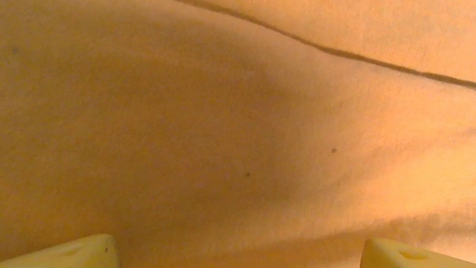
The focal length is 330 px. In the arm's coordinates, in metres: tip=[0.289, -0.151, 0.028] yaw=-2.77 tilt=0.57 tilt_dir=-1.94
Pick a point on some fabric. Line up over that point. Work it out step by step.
Fabric: at (240, 154)
Where the gripper would land: (226, 240)
Gap right in the image ≈ 0.005 m
Gap up in the image ≈ 0.027 m
Image right, in the arm's axes = (cos(yaw), sin(yaw)) = (cos(-2.77), sin(-2.77)) = (-0.932, -0.363)
Image up, in the arm's axes = (-sin(yaw), cos(yaw)) = (0.363, -0.932)
Move = gap right × image right + gap up × image up = 0.005 × (-0.932, -0.363) + 0.027 × (0.363, -0.932) = (0.005, -0.027) m
Target = tip + move = (0.289, -0.151) + (0.005, -0.027) = (0.294, -0.178) m
Distance to move = √(0.005² + (-0.027)²) = 0.027 m
Lined up already (within 0.02 m)? 0.027 ≥ 0.02, so no
